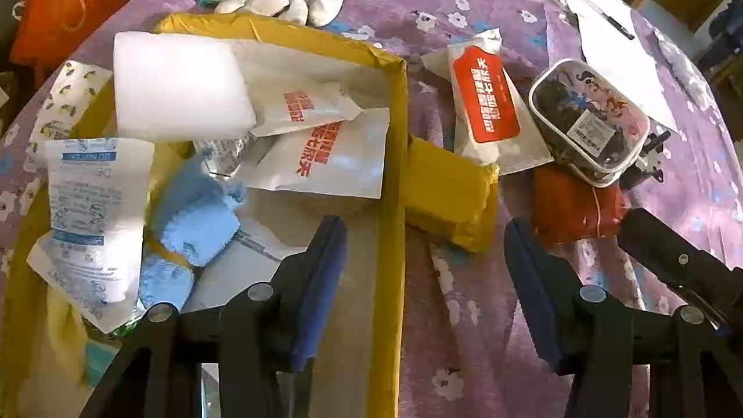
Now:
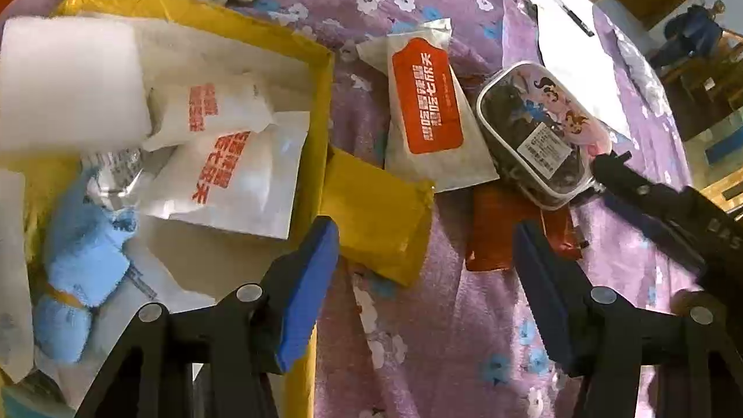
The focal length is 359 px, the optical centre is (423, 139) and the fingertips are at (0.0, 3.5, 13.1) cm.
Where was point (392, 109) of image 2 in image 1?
[457, 107]
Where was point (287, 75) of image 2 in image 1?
[365, 83]
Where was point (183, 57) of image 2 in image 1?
[273, 69]
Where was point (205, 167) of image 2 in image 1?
[306, 150]
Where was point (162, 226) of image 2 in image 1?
[269, 196]
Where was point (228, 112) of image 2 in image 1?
[322, 107]
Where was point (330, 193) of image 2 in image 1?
[410, 172]
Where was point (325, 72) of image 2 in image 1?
[400, 76]
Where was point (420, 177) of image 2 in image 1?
[485, 162]
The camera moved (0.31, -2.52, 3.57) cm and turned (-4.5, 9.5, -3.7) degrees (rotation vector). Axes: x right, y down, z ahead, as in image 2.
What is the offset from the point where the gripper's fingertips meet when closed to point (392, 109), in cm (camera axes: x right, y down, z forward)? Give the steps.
Match in image 1: (457, 107)
Lens distortion: small
With the camera's turn undone = (457, 107) rotated by (4.5, -9.5, 3.7) degrees = (400, 79)
Parallax in y = 79 - 109 = -30 px
Pixels from centre = 79 - 139 = -60 px
Depth = (focal length * move down - pixels from centre * move ahead) / parallax = (359 * (-2.52) - (-60) * 3.57) / (-30) = (-904.68 - (-214.2)) / (-30) = -690.48 / (-30) = 23.0 cm
Right of the camera = (x - centre x) * depth / focal length = (392 - 423) * 23.0 / 359 = -2.0 cm
Down from the camera = (y - centre y) * depth / focal length = (109 - 139) * 23.0 / 359 = -1.9 cm
Offset = (right, down, depth) - fingertips = (-2.0, -1.9, 23.0) - (0.0, 3.5, 13.1) = (-2.0, -5.4, 9.9) cm
If I closed now, would that point be between the fingertips? no
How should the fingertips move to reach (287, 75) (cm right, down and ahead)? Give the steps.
Match in image 1: (365, 83)
Lens distortion: small
With the camera's turn undone = (365, 83) rotated by (4.5, -9.5, 3.7) degrees = (305, 45)
Parallax in y = 45 - 75 = -30 px
Pixels from centre = 45 - 139 = -94 px
Depth = (focal length * move down - pixels from centre * move ahead) / parallax = (359 * (-2.52) - (-94) * 3.57) / (-30) = (-904.68 - (-335.58)) / (-30) = -569.1 / (-30) = 19.0 cm
Right of the camera ≈ -7.7 cm
Down from the camera ≈ -3.6 cm
Offset = (right, down, depth) - fingertips = (-7.7, -3.6, 19.0) - (0.0, 3.5, 13.1) = (-7.7, -7.1, 5.9) cm
If I closed now, would that point be between the fingertips? no
